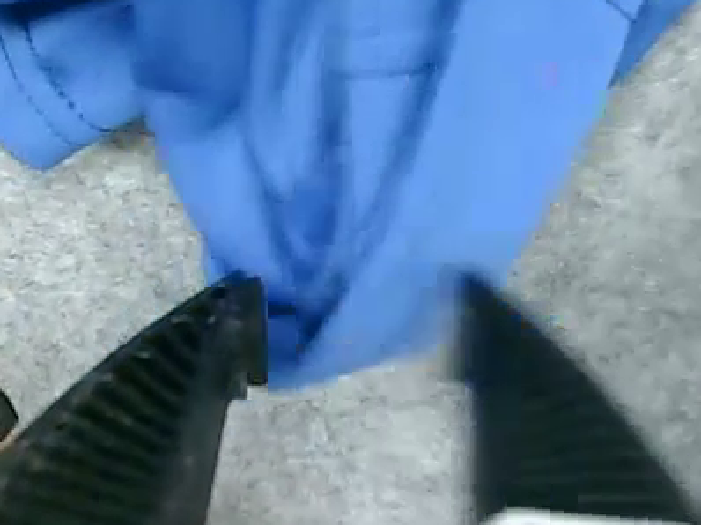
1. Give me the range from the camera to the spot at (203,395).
I'd estimate 4 in.
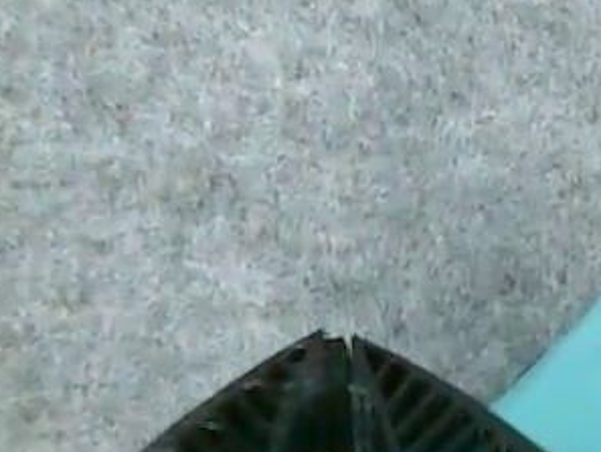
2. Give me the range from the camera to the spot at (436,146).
I'd estimate 7 in.
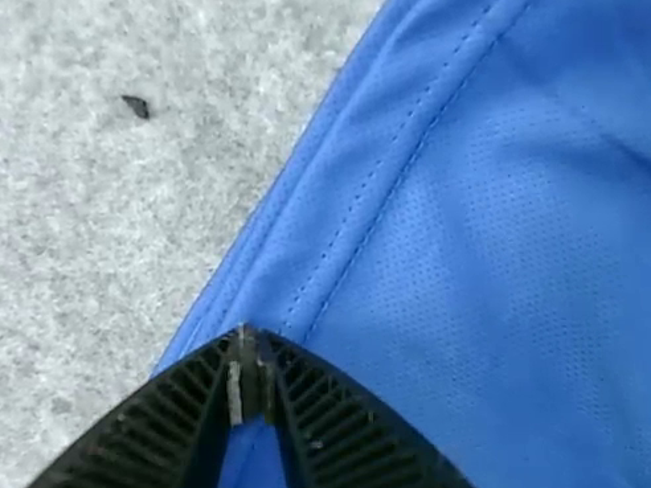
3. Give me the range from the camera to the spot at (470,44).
I'd estimate 5 in.
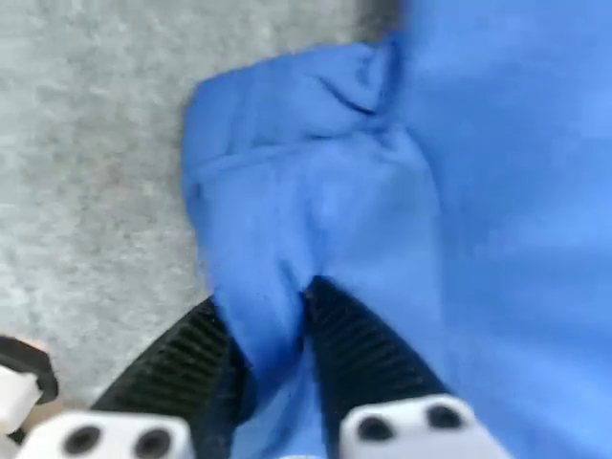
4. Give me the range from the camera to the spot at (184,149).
I'd estimate 4 in.
